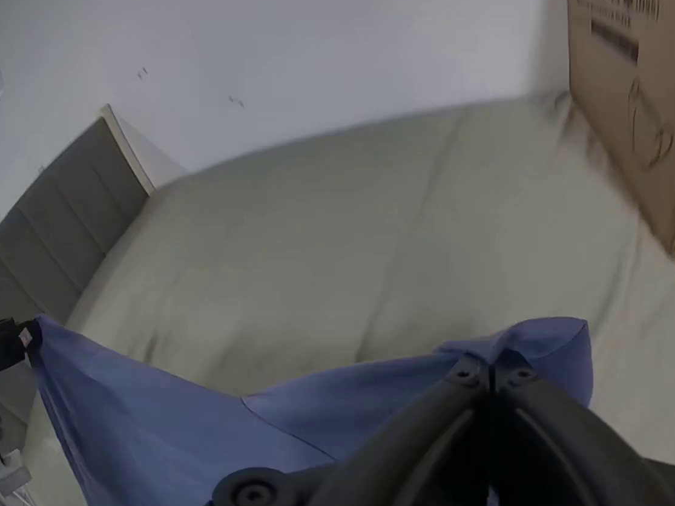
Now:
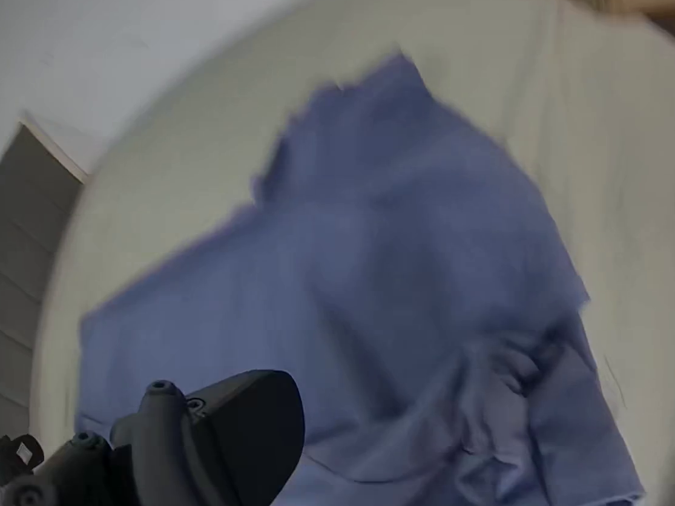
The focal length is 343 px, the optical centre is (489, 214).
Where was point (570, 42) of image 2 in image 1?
[638, 290]
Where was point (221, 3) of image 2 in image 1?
[324, 97]
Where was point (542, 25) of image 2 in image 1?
[619, 262]
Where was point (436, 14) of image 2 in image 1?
[529, 217]
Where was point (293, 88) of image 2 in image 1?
[391, 255]
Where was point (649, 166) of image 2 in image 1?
[665, 434]
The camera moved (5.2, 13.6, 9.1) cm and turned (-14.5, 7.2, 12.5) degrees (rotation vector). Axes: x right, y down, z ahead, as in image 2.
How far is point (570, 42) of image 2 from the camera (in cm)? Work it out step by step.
Same point in image 1: (638, 290)
Lens distortion: too large to triangulate
Depth: about 32.6 cm
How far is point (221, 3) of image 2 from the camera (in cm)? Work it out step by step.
Same point in image 1: (324, 97)
Lens distortion: too large to triangulate
Depth: about 56.9 cm
